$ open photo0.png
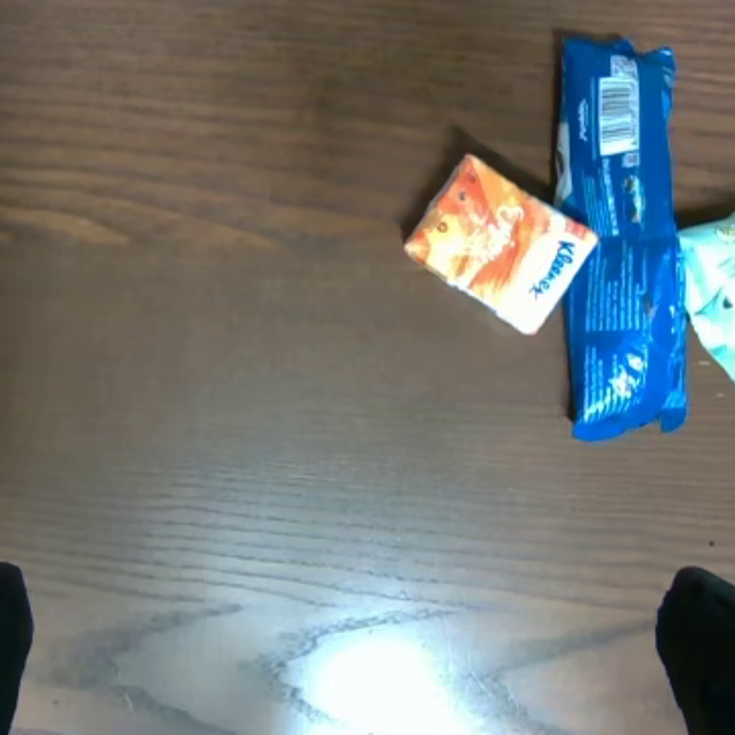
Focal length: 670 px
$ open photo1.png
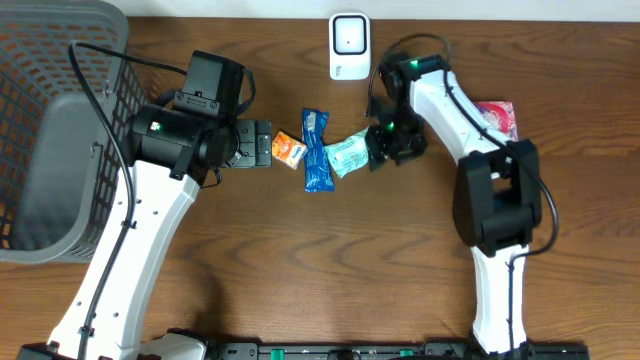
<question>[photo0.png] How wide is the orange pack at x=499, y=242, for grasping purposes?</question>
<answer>51 millimetres</answer>
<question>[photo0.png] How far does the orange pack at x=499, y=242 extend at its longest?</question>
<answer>73 millimetres</answer>
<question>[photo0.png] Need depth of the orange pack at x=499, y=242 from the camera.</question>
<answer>299 millimetres</answer>
